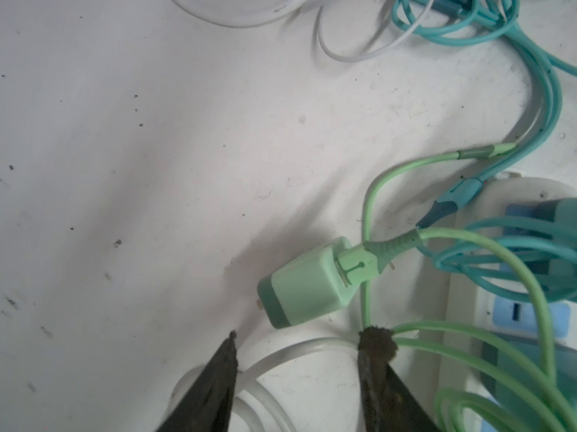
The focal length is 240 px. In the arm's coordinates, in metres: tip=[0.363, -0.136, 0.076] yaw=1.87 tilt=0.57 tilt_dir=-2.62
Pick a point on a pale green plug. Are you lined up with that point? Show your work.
Pale green plug: at (306, 284)
Spot straight below the gripper: (300, 325)
Gap right in the image ~ 0.004 m
Gap up in the image ~ 0.020 m
Image right, in the arm's axes = (cos(yaw), sin(yaw)) = (cos(1.87), sin(1.87)) = (-0.295, 0.956)
Image up, in the arm's axes = (-sin(yaw), cos(yaw)) = (-0.956, -0.295)
Move = gap right * image right + gap up * image up = 0.004 * (-0.295, 0.956) + 0.020 * (-0.956, -0.295) = (-0.020, -0.002) m
New position = tip + move = (0.363, -0.136) + (-0.020, -0.002) = (0.343, -0.138) m
Length of the move = sqrt((-0.020)**2 + (-0.002)**2) = 0.02010 m
Lined up (within 0.02 m)? 0.02010 >= 0.02, so no
